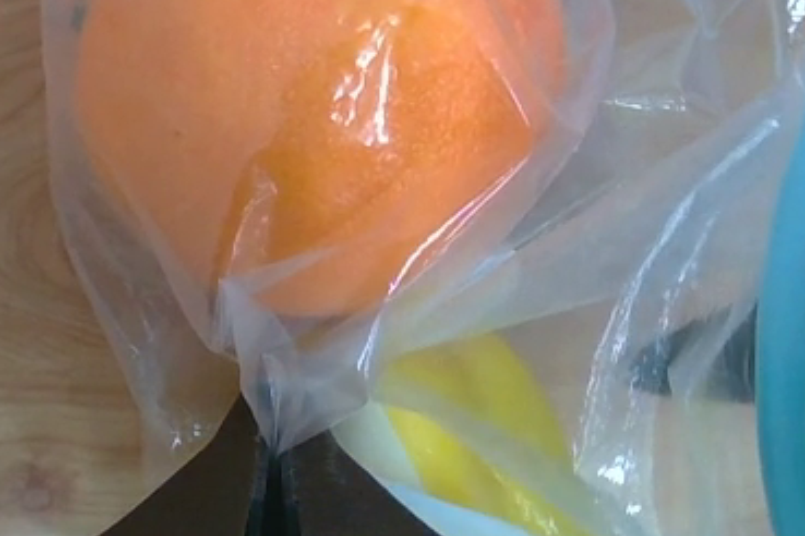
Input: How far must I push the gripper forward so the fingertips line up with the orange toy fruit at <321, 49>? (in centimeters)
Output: Approx. 3.5 centimeters
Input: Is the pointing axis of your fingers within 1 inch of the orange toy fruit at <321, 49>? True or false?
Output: False
